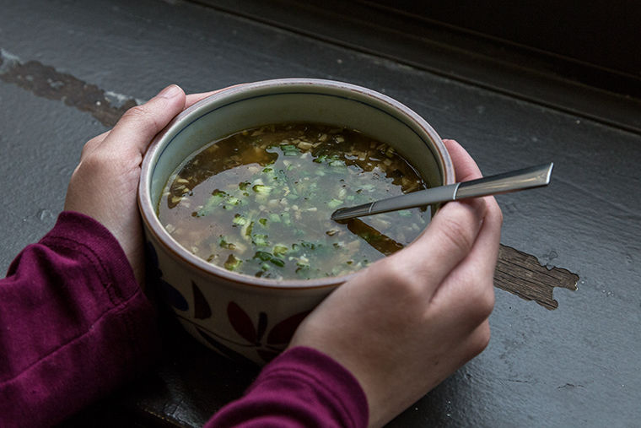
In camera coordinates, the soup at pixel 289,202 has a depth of 49.7 centimeters.
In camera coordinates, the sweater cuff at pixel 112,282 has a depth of 47.0 centimeters.
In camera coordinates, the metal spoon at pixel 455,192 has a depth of 45.2 centimeters.
